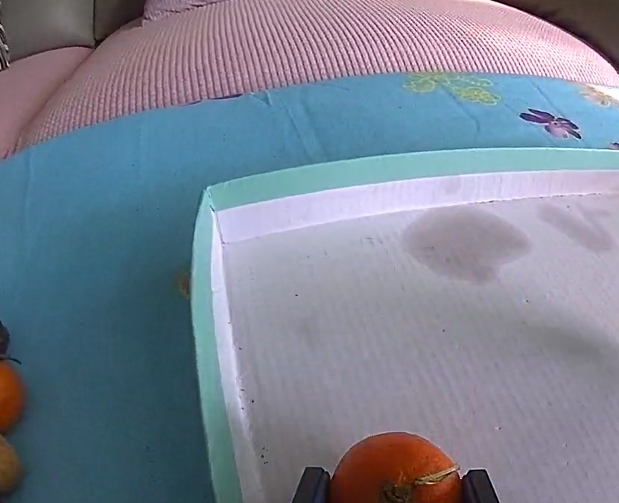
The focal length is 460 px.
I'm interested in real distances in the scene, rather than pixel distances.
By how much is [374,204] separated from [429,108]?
0.14 meters

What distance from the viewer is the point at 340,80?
0.36 meters

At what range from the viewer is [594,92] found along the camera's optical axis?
1.215ft

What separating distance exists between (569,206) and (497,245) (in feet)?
0.21

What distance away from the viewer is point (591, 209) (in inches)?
8.72

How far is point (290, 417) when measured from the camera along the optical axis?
0.14 m

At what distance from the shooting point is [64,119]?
0.40 metres

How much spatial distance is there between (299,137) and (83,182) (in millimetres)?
142

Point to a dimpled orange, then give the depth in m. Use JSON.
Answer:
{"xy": [392, 498], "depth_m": 0.092}

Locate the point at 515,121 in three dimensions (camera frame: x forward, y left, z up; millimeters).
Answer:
(303, -143, 102)

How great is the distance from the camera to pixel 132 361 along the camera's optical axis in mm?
169

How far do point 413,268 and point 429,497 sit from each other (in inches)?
4.39

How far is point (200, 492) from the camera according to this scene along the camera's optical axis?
12.8 cm

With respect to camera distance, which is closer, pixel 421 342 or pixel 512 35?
pixel 421 342

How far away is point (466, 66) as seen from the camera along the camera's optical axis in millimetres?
419

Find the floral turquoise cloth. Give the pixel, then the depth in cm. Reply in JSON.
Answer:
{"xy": [85, 282], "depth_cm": 20.5}

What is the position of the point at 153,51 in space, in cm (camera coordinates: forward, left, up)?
(47.6, 18.5, 23.9)

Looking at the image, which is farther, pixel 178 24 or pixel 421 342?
pixel 178 24

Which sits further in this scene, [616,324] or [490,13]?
[490,13]
